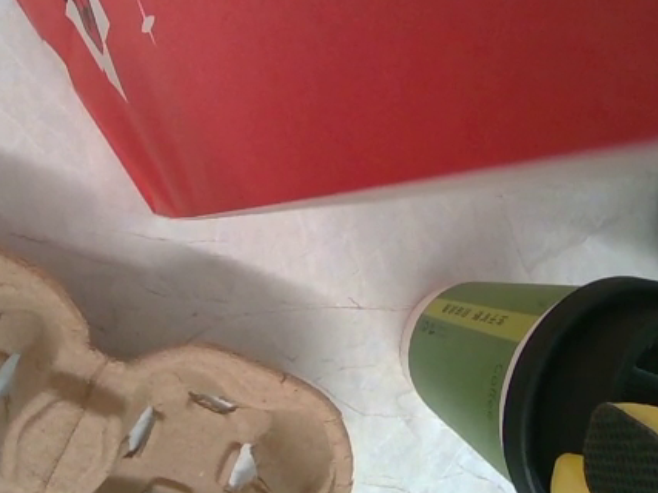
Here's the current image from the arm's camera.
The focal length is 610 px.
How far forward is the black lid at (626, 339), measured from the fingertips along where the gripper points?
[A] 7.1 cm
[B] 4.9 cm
A
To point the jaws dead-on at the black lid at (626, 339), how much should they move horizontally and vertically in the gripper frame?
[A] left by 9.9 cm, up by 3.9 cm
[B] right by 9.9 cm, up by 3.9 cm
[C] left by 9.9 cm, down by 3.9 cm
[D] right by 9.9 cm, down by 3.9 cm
D
